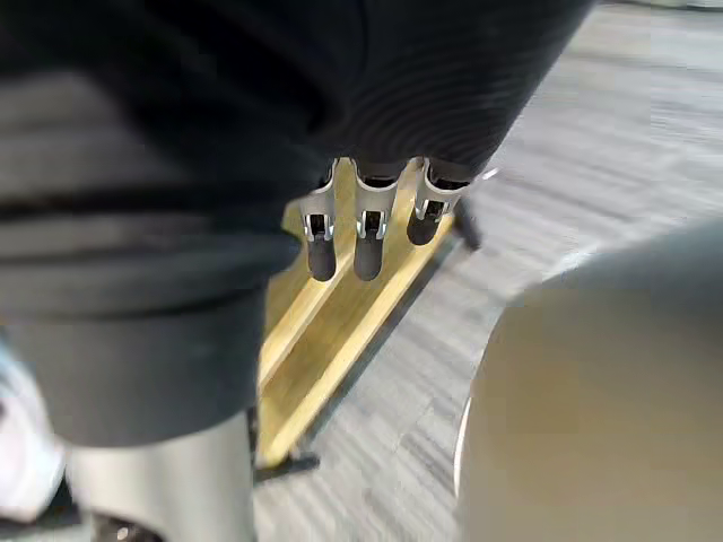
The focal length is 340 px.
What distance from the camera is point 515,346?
12.9 cm

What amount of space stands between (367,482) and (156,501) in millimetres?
655

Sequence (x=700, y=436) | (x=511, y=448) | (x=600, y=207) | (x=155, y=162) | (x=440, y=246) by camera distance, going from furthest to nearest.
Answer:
(x=440, y=246) → (x=600, y=207) → (x=511, y=448) → (x=700, y=436) → (x=155, y=162)

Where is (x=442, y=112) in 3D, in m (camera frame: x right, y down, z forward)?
(0.018, -0.034, 0.067)

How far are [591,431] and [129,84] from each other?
0.14 m

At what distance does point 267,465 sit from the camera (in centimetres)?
59.1

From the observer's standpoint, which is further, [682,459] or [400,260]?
[400,260]

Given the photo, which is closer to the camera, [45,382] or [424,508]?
[45,382]

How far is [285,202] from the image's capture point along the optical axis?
60 mm

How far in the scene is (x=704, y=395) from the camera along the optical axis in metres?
0.09

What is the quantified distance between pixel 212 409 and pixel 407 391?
61.2 centimetres

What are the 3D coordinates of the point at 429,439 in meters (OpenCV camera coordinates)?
(0.133, 0.264, 0.584)

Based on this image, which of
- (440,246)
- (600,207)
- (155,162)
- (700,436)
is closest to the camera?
(155,162)

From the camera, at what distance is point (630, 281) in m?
0.11

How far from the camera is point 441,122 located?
0.07 meters

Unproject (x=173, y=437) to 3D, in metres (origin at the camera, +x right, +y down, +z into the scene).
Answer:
(-0.027, 0.023, 0.051)

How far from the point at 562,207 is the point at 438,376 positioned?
1.179 ft

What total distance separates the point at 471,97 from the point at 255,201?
4.5cm

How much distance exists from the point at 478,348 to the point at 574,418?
50.2cm

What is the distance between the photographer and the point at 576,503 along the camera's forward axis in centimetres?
10.4

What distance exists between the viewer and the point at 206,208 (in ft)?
0.16

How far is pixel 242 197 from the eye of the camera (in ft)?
0.17
